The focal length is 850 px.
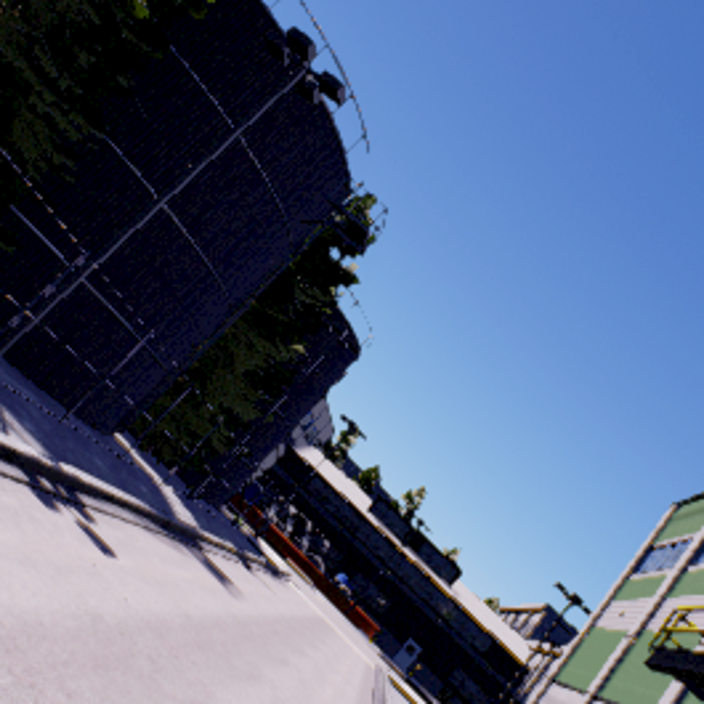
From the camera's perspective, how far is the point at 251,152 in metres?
25.5

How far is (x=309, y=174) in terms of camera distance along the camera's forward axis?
27.9 m

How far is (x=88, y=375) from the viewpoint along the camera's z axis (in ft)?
84.4

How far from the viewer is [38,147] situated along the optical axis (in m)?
19.8

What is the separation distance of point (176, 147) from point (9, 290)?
6.06 metres

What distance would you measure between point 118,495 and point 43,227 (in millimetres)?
8864

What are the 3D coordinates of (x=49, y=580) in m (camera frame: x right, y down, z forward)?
(-3.29, 2.38, 9.58)

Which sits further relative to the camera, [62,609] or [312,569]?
[312,569]

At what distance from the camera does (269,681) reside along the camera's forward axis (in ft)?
52.8

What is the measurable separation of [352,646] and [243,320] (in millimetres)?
19389

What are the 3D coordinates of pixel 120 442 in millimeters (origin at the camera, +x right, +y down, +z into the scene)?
(-8771, 3131, 32789)

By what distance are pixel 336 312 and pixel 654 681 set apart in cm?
2511

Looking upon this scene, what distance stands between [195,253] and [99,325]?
11.7 feet

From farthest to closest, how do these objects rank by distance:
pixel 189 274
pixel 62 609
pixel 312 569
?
pixel 312 569
pixel 189 274
pixel 62 609

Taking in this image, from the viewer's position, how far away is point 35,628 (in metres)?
7.95

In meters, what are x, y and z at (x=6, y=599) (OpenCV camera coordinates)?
(-3.10, 2.13, 7.93)

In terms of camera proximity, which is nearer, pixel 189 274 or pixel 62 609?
pixel 62 609

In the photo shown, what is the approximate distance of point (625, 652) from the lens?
3231cm

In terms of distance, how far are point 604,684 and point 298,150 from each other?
71.2ft

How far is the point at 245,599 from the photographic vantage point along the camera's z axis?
24266 millimetres

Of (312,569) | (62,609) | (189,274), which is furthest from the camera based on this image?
(312,569)

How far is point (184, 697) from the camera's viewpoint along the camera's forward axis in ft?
33.7
